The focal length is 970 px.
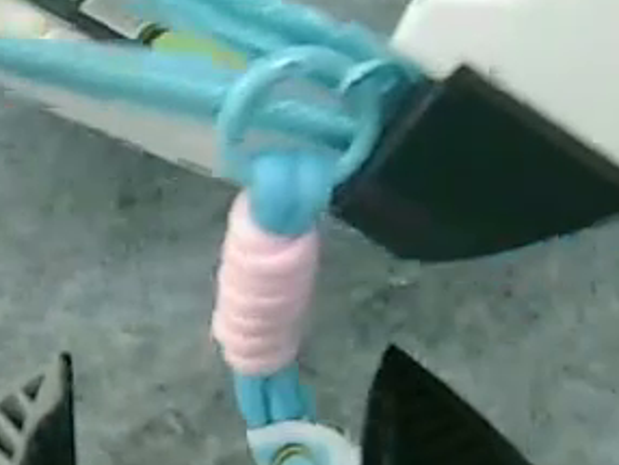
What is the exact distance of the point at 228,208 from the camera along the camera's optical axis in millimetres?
277

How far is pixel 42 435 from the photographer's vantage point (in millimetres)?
107

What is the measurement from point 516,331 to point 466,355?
0.047 feet

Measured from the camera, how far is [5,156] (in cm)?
29.5

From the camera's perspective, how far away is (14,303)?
0.258m

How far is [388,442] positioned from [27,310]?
167mm

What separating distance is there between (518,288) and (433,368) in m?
0.033

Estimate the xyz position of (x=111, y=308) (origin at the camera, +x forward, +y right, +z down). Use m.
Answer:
(0.256, -0.053, 0.020)

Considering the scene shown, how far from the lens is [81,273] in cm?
26.4

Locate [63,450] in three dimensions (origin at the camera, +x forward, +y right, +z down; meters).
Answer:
(0.116, -0.030, 0.027)

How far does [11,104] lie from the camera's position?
0.310m

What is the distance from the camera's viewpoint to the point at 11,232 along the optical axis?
0.900 feet

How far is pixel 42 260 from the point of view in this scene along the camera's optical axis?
0.876 feet

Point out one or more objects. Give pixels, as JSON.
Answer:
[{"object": "slider ring", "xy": [297, 104]}, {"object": "pink-beaded blue pull strap", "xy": [265, 288]}]
